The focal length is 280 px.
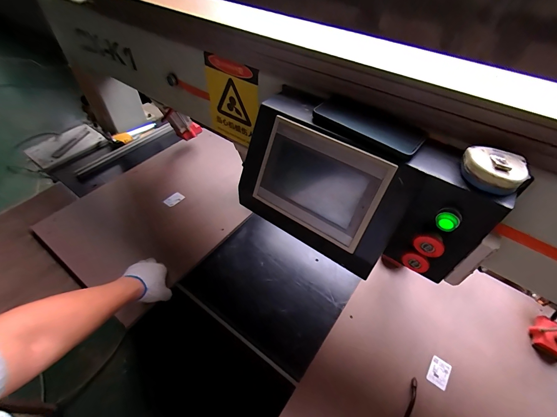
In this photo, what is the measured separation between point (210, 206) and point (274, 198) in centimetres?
46.2

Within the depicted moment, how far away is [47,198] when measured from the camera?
2.863ft

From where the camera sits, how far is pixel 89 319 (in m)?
0.46

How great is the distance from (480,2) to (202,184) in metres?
1.25

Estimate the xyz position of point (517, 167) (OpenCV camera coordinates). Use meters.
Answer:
(0.282, -0.048, 0.332)

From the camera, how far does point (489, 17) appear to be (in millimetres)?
1069

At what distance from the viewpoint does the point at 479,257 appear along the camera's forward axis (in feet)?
1.29

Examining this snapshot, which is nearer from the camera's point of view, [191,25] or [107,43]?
[191,25]

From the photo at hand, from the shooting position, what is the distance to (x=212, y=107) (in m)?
0.67

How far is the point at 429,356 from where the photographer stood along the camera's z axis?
2.062 ft

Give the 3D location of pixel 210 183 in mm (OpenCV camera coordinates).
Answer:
(-232, -85, 961)

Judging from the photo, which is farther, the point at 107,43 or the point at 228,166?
the point at 228,166

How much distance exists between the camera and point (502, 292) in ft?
2.35

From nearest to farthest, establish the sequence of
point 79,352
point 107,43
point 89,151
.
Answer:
1. point 107,43
2. point 89,151
3. point 79,352

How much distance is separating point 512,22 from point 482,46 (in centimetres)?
11.0

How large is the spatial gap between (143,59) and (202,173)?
380mm

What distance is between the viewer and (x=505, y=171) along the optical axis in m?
0.33

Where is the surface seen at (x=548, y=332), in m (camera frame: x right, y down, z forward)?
(0.603, 0.276, 0.626)

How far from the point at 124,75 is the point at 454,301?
3.397 feet

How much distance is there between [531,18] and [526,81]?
918mm

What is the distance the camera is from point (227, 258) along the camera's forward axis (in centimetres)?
78.3

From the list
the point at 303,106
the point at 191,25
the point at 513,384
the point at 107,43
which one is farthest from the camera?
the point at 107,43
